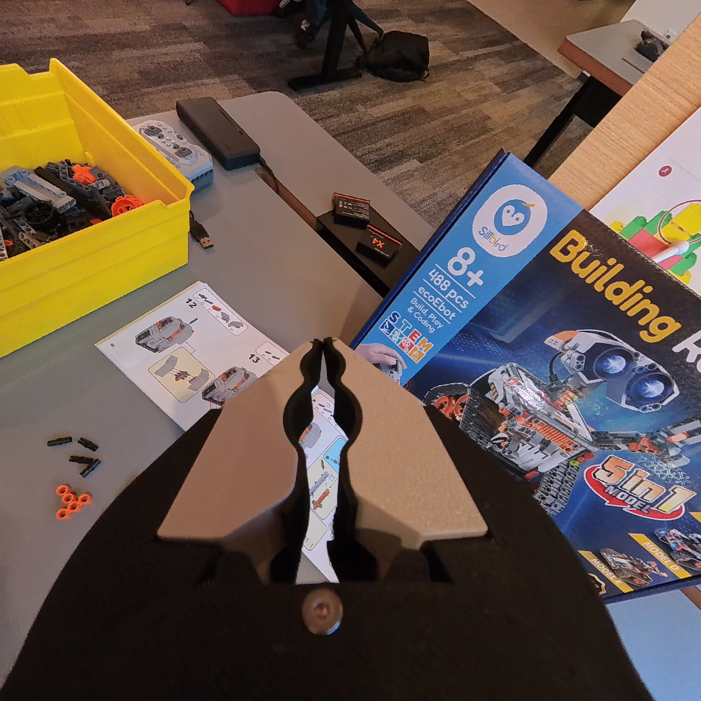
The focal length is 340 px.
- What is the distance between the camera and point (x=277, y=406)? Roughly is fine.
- That's 9 centimetres.
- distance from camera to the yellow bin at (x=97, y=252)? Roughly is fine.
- Estimated at 28 centimetres.
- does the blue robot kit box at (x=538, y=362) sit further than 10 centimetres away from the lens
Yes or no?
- Yes
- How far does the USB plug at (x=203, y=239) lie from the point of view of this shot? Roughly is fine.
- 41 centimetres, roughly.
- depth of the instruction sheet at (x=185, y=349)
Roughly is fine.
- 34 centimetres, roughly.
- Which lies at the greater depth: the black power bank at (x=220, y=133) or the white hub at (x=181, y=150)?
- The black power bank is farther.
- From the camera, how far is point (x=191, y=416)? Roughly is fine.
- Around 30 centimetres.
